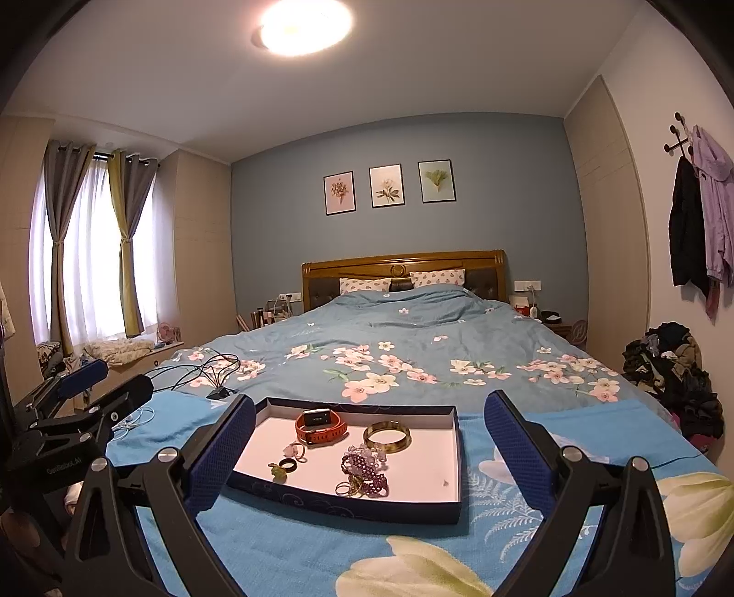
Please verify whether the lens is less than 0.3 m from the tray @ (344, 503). Yes.
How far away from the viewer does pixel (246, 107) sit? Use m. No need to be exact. 1.70 m.
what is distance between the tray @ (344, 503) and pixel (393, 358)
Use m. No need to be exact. 0.73 m.
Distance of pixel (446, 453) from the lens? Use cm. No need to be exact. 30 cm.
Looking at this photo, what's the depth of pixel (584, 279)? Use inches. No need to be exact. 78 in.
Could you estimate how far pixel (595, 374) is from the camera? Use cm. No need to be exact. 60 cm.
